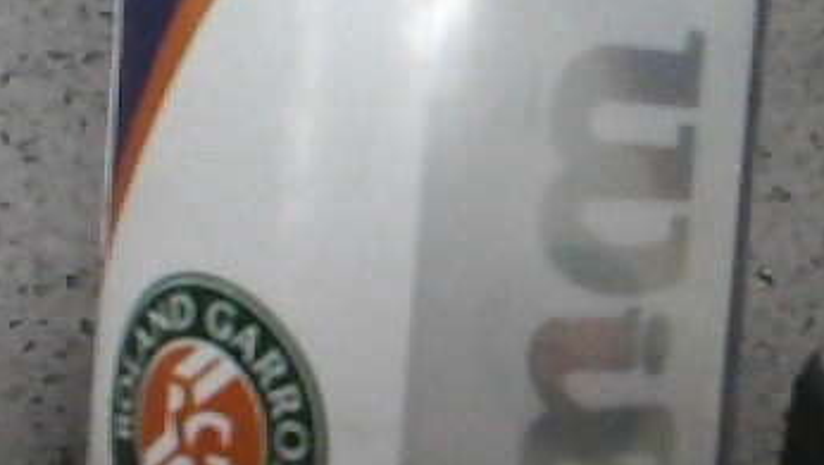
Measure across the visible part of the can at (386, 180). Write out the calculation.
True size: about 6.0 cm
Edge pixels: (113, 164), (741, 202)
Size in pixels = sqrt((741 - 113)^2 + (202 - 164)^2) = 629 px
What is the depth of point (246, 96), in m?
0.10
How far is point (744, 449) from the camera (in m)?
0.19
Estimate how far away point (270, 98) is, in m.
0.10
